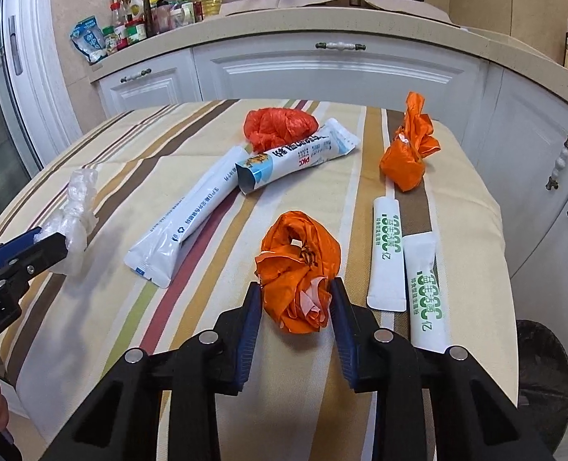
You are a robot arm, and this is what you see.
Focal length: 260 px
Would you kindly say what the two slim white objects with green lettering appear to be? They appear to be small tubes, like toothpaste tubes.
Does the crumpled orange plastic bag near 297,275 sit beyond the 0.2 m mark from the camera? Return a boolean. false
farther from camera: the surface at 302,380 or the surface at 347,161? the surface at 347,161
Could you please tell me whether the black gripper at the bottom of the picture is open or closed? The gripper is open, with its two fingers apart.
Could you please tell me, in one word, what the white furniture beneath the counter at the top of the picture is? Cabinets
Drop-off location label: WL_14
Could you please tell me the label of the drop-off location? The drop-off location label is WL_14.
